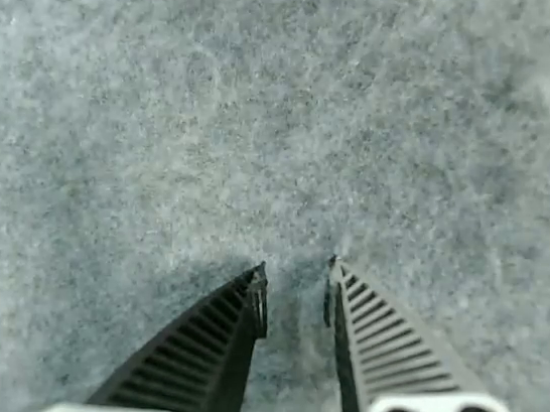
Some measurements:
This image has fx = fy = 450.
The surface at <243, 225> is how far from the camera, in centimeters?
Roughly 12.8 centimeters.
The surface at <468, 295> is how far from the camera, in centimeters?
Roughly 11.1 centimeters.
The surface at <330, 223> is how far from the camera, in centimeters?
Roughly 12.1 centimeters.
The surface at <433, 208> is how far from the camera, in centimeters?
Roughly 11.4 centimeters.
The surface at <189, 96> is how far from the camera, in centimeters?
Roughly 13.4 centimeters.
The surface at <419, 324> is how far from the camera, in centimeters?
Roughly 9.4 centimeters.
